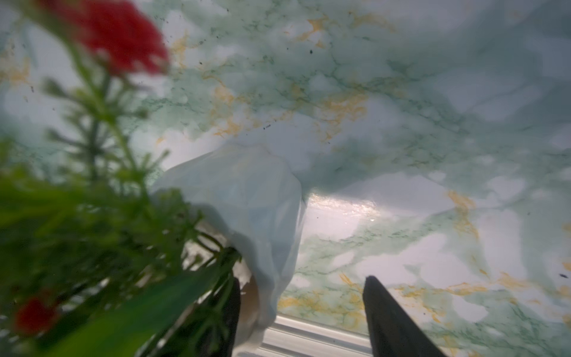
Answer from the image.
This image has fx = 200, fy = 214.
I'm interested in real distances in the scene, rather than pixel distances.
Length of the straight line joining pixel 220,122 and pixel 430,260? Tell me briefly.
Close to 19.0 centimetres.
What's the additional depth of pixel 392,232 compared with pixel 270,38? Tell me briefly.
Just about 2.5 centimetres.
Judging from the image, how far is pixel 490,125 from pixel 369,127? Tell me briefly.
Roughly 7.4 centimetres in a straight line.
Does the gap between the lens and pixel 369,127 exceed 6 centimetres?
yep
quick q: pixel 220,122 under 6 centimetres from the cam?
nope
